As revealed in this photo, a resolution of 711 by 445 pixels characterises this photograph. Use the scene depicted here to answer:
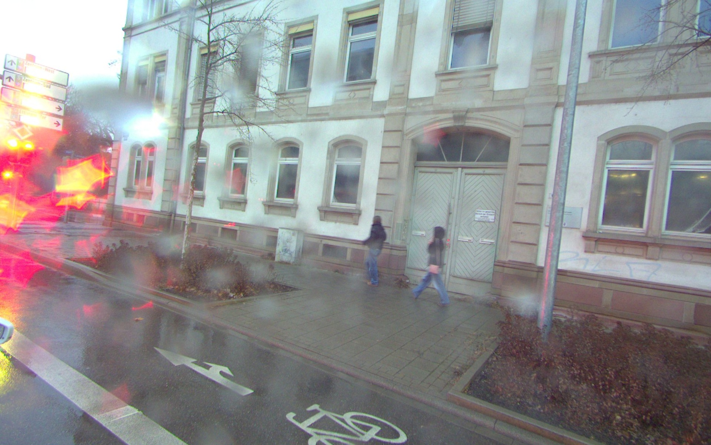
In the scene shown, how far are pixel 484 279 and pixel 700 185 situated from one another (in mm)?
4415

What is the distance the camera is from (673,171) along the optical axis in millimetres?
7135

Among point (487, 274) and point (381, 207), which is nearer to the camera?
point (487, 274)

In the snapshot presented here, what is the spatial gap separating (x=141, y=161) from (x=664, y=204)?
18426 millimetres

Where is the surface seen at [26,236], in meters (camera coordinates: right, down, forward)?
(-10.64, 0.12, 11.74)

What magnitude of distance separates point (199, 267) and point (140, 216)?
11426 millimetres

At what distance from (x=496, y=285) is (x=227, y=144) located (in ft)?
35.0

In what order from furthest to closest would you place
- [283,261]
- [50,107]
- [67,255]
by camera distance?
[50,107] → [283,261] → [67,255]

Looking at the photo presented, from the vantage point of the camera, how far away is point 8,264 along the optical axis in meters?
7.41

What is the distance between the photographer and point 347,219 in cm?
1080

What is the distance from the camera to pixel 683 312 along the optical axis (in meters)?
6.74

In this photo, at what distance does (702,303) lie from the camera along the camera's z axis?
6624 mm

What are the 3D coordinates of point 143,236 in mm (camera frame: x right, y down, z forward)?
(-9049, 140, 15508)

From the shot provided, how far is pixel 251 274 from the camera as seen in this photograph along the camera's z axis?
7.91 metres

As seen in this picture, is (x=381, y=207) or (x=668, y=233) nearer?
(x=668, y=233)

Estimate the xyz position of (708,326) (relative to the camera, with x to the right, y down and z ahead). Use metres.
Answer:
(6.29, 1.62, 6.54)

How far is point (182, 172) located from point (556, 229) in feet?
45.5

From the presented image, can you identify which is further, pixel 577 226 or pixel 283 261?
pixel 283 261

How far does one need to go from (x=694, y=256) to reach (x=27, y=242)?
15.4m

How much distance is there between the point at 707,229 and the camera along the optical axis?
6847 mm

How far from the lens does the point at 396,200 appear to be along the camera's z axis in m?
9.94

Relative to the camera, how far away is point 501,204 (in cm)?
893

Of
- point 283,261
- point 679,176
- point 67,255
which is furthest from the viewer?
point 283,261
